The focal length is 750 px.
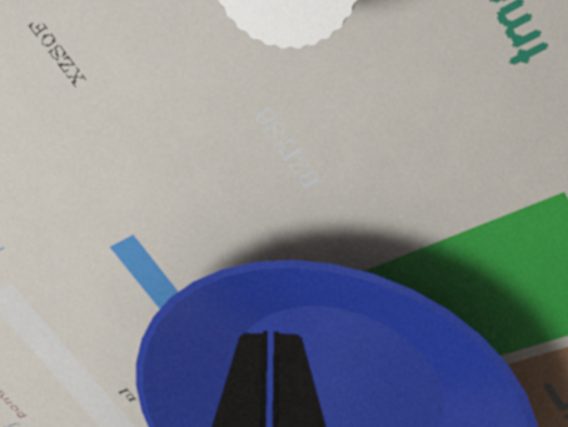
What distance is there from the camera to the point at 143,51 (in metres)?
0.239

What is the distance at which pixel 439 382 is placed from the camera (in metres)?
0.271

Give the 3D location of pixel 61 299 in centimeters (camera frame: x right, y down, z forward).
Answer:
(-9.1, 3.5, 30.9)

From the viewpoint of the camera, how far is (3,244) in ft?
0.988

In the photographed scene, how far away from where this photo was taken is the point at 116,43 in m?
0.239

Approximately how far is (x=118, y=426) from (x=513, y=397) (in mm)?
181

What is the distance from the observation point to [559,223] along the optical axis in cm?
23.1

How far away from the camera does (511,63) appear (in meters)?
0.210

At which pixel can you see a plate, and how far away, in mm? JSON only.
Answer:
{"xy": [367, 371], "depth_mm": 278}

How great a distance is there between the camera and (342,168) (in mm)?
241

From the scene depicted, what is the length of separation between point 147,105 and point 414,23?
9.2 cm

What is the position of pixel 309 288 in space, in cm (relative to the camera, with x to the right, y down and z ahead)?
(0.9, 2.5, 25.6)

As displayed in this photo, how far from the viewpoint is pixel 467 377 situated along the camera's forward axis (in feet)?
0.844
